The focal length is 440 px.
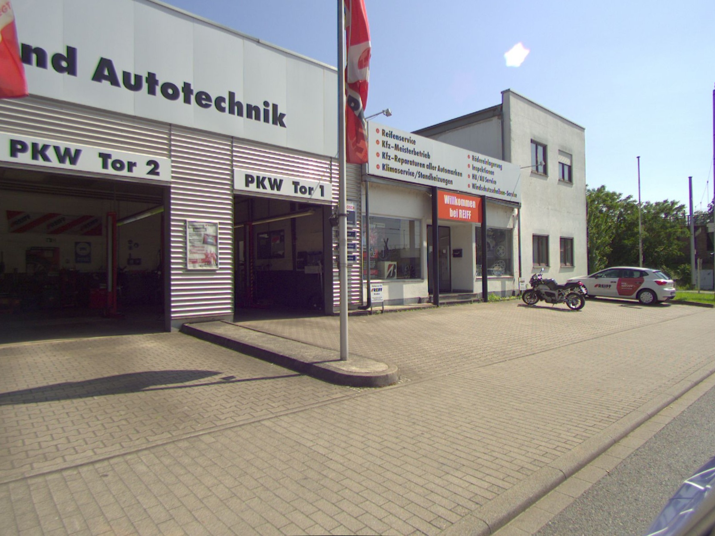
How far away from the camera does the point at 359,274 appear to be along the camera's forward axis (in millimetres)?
12937

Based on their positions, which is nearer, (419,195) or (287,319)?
(287,319)

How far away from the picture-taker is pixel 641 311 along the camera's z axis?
15092 millimetres

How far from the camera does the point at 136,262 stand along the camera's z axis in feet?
56.5

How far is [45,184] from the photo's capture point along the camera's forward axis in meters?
15.1

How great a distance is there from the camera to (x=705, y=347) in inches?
330

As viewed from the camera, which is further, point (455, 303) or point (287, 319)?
point (455, 303)

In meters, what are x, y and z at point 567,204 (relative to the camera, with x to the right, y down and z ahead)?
(10.59, -3.10, 22.79)

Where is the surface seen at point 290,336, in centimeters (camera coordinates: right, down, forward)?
(-136, 132, 892)

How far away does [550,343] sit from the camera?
8.69m

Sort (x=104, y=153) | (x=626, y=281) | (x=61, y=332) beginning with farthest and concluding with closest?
(x=626, y=281) > (x=61, y=332) > (x=104, y=153)

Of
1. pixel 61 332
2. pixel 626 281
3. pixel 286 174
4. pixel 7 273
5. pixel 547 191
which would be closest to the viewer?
pixel 61 332

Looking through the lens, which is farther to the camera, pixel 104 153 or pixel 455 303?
pixel 455 303

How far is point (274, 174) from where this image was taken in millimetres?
10977

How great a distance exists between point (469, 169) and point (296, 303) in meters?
7.85

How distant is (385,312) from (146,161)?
7.25m

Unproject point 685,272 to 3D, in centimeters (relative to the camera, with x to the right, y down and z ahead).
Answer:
(2900, 40, 4034)

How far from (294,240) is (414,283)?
171 inches

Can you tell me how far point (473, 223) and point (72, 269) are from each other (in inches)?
580

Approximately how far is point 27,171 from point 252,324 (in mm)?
5273

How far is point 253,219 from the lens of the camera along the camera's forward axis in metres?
15.6

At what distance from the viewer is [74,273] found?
1581 centimetres

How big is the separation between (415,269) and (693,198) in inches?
1419
